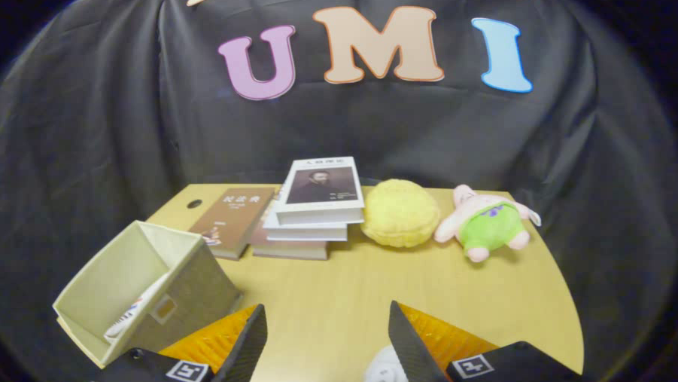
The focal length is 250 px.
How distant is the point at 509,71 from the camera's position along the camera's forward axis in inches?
20.62

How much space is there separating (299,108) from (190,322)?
73.8 centimetres

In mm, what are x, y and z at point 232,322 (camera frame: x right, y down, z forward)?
(-57, 80, 105)

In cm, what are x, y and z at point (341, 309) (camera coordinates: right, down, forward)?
(0.5, 21.9, 35.9)

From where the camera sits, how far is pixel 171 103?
787 millimetres

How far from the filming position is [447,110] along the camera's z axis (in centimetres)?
65.4

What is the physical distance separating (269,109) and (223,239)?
53.9cm

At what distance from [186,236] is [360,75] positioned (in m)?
0.661

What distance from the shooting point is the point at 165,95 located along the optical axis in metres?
0.771

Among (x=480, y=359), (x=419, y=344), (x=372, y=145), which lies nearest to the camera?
(x=480, y=359)

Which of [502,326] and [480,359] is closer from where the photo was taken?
[480,359]

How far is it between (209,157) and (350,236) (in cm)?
74.9

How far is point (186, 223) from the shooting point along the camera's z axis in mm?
634

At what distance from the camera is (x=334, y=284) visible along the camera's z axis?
408 mm

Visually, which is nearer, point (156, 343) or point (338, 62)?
point (156, 343)

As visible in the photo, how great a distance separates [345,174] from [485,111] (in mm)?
490

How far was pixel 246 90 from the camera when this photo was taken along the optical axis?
76.2 centimetres

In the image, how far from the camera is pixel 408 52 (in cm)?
59.4

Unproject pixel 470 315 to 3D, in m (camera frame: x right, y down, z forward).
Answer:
(0.219, 0.223, 0.311)

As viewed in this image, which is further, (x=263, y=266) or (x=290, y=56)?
(x=290, y=56)

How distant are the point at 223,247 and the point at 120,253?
0.223 m

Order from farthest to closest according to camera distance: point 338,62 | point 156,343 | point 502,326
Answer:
point 338,62
point 502,326
point 156,343

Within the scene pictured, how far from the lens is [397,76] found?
0.643 metres
